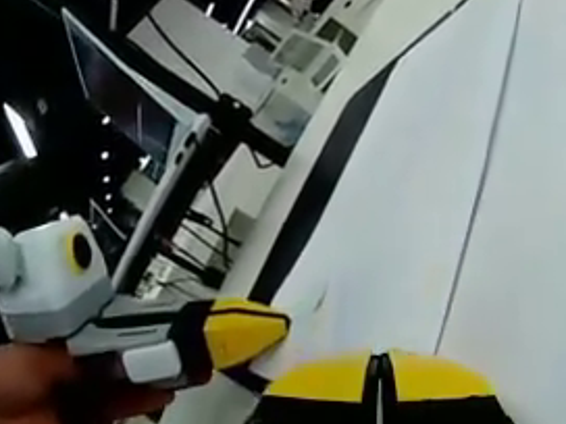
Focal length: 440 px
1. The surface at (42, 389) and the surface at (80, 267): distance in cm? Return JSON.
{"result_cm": 8.5}
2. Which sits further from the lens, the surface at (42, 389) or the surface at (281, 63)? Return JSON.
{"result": "surface at (281, 63)"}
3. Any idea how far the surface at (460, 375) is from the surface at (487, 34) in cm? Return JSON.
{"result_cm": 19.5}
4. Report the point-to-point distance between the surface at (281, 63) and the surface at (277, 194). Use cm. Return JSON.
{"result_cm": 305.8}
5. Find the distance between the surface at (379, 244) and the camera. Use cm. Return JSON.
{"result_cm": 19.6}
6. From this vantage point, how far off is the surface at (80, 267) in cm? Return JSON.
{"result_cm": 25.8}
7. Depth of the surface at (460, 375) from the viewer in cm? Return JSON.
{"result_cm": 9.2}
